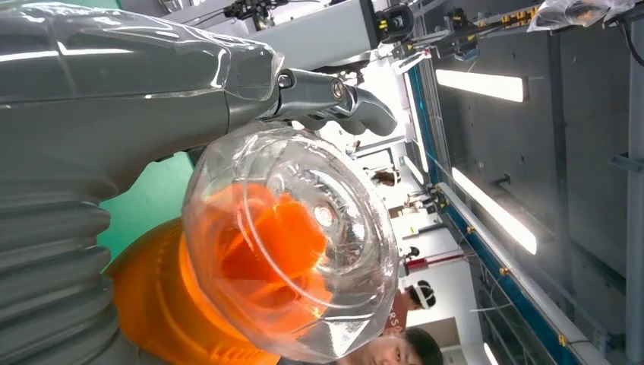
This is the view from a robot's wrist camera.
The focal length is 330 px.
The distance from the camera to the spot at pixel [387, 30] is 1.82 m.
